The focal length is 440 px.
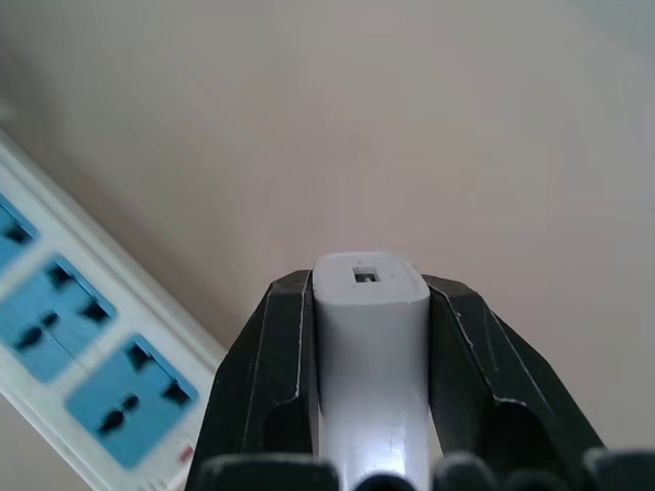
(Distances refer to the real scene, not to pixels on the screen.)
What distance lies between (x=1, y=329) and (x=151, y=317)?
52mm

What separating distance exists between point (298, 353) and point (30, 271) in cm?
14.5

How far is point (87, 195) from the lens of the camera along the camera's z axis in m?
0.196

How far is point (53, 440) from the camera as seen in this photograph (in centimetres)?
15.1

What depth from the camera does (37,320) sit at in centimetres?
16.0

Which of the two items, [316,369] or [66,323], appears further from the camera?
[66,323]

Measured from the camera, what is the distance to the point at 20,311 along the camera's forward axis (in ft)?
0.523

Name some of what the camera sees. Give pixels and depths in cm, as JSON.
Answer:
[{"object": "white charger", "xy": [370, 344], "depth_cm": 8.2}]

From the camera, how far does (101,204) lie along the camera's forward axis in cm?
19.5

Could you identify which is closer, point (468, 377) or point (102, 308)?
point (468, 377)

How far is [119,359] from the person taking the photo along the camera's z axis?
16.0cm

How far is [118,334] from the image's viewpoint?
162 mm

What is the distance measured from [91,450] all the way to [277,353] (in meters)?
0.126

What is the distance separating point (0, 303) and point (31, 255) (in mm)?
20

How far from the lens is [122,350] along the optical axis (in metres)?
0.161

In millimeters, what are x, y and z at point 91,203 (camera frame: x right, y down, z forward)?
(-106, -19, 195)

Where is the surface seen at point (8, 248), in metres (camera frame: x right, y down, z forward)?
(-0.121, 0.001, 0.164)
